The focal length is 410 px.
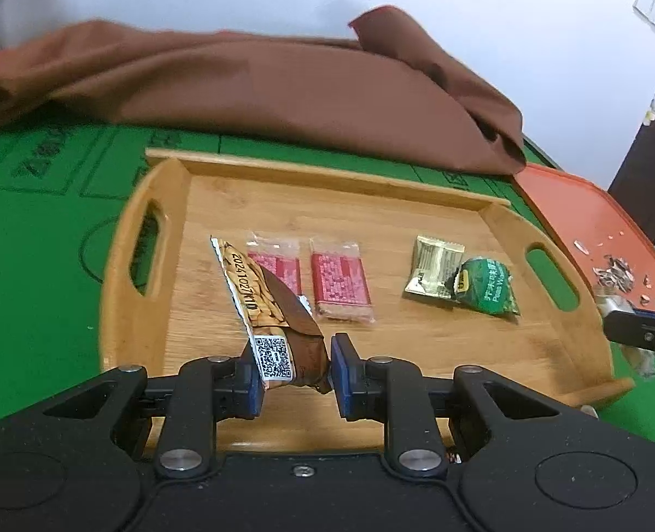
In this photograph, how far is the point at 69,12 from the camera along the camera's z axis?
68.1 cm

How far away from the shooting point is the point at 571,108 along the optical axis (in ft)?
3.525

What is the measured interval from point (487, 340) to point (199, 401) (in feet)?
0.814

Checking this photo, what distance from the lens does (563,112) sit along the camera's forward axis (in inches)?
42.59

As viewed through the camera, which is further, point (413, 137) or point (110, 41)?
point (413, 137)

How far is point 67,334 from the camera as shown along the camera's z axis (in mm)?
205

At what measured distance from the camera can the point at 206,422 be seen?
7.2 centimetres

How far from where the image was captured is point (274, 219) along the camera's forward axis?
31.9 cm

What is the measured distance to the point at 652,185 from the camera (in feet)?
4.337

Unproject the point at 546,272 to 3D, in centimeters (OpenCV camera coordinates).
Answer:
(22.5, 0.9, 37.6)

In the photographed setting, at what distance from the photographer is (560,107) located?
1.069 metres

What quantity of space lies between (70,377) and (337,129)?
376 millimetres

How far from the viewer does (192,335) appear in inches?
8.68

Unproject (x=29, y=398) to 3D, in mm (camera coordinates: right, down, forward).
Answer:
(-157, 74, 167)

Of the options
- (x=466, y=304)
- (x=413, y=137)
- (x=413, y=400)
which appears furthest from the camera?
(x=413, y=137)

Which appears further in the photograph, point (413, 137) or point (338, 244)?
point (413, 137)

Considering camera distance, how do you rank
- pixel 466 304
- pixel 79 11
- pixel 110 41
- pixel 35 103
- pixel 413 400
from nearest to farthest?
pixel 413 400 → pixel 466 304 → pixel 35 103 → pixel 110 41 → pixel 79 11

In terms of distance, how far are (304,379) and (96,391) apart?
0.226 ft

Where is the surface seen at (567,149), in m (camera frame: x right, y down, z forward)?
(0.828, -0.384, 1.181)

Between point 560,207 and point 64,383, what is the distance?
2.026 ft

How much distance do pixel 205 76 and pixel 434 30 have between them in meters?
0.736

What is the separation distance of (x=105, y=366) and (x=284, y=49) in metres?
0.428

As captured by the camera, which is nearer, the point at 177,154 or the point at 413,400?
the point at 413,400
